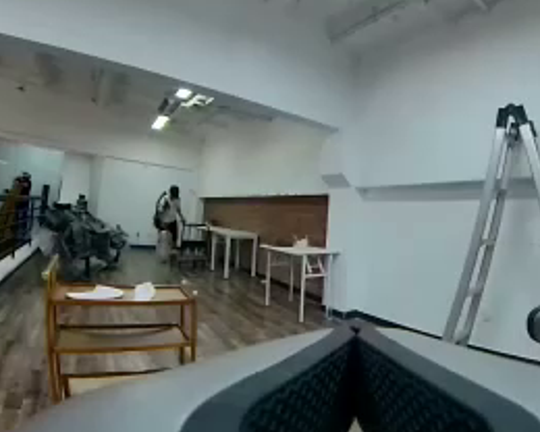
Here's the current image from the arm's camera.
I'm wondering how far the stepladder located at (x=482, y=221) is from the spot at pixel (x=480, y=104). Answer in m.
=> About 1.113 m.
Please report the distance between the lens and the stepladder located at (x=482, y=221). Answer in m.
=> About 1.644 m.
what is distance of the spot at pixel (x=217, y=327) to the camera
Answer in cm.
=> About 306.8 cm.
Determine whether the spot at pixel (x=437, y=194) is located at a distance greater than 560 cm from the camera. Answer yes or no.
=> No.
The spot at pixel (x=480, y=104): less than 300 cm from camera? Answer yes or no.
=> Yes.
